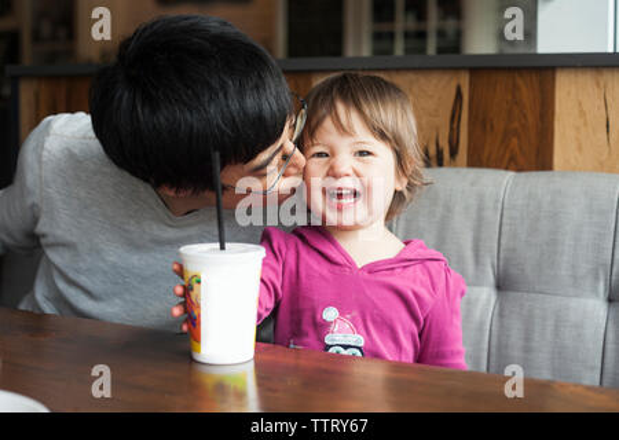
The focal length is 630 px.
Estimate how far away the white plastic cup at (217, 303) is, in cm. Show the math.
Edges: (228, 242), (228, 364)
Real span ≈ 15.8 cm
Span in pixels = 364 - 242 = 122 px
Distance from the camera = focal length · real span / span in pixels = 630 · 15.8 / 122 = 81.6 cm
